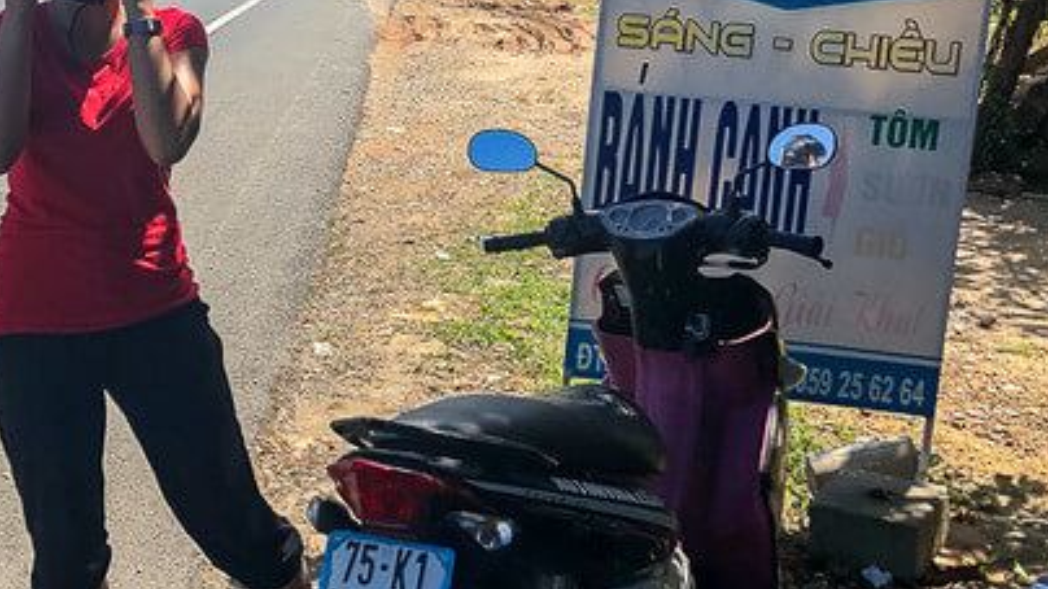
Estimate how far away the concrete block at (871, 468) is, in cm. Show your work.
Edges: (806, 469), (922, 459)
True span ≈ 35.9 cm
Apparent span = √((922 − 806)² + (469 − 459)²) = 116 px
Focal length ≈ 1330 px
Depth = focal length × true span ÷ apparent span = 1330 × 35.9 ÷ 116 = 411.6 cm
